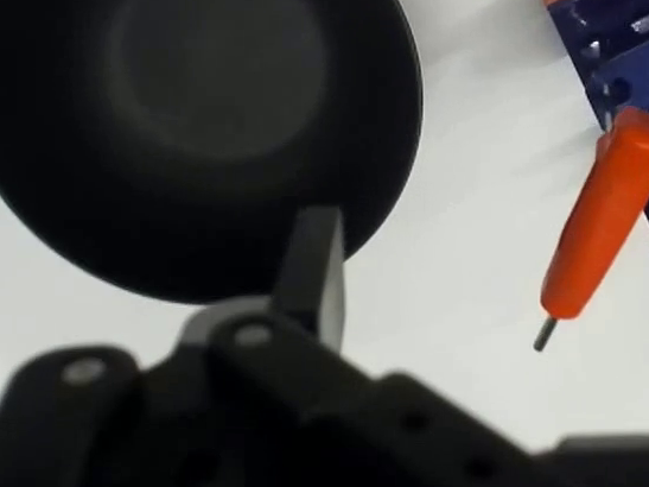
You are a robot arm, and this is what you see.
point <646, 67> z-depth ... 330 mm.
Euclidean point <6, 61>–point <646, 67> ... 261 mm.
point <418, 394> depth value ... 91 mm.
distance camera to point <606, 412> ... 470 mm.
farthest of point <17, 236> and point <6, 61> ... Point <17, 236>.
